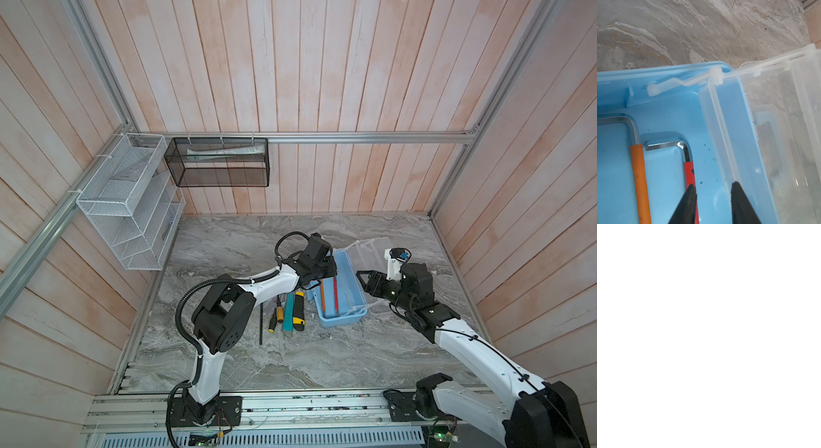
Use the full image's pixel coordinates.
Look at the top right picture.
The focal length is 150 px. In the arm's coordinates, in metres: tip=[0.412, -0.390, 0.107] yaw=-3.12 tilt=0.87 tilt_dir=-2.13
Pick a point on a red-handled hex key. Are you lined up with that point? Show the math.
Red-handled hex key: at (688, 171)
Spot straight below the gripper: (670, 172)
Error right in the image ≈ 0.020 m
Error up in the image ≈ 0.000 m
Image right, in the arm's axes = (cos(yaw), sin(yaw)) = (cos(-3.12), sin(-3.12)) = (-1.000, -0.022)
Image up, in the arm's axes = (-sin(yaw), cos(yaw)) = (0.022, -1.000)
Move = error right × image right + error up × image up = 0.020 × (-1.000, -0.022) + 0.000 × (0.022, -1.000) = (-0.020, 0.000) m
Target = tip + move = (0.412, -0.390) + (-0.020, 0.000) = (0.392, -0.390) m
Distance to move = √((-0.020)² + 0.000²) = 0.02000 m
Lined up (within 0.02 m)? 0.02000 ≥ 0.02, so no
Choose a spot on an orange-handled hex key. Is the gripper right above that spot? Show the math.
Orange-handled hex key: at (639, 176)
Spot straight below the gripper: (670, 172)
Error right in the image ≈ -0.032 m
Error up in the image ≈ 0.000 m
Image right, in the arm's axes = (cos(yaw), sin(yaw)) = (cos(-3.12), sin(-3.12)) = (-1.000, -0.022)
Image up, in the arm's axes = (-sin(yaw), cos(yaw)) = (0.022, -1.000)
Move = error right × image right + error up × image up = -0.032 × (-1.000, -0.022) + 0.000 × (0.022, -1.000) = (0.032, 0.001) m
Target = tip + move = (0.412, -0.390) + (0.032, 0.001) = (0.444, -0.389) m
Distance to move = √(0.032² + 0.001²) = 0.032 m
Lined up (within 0.02 m)? 0.032 ≥ 0.02, so no
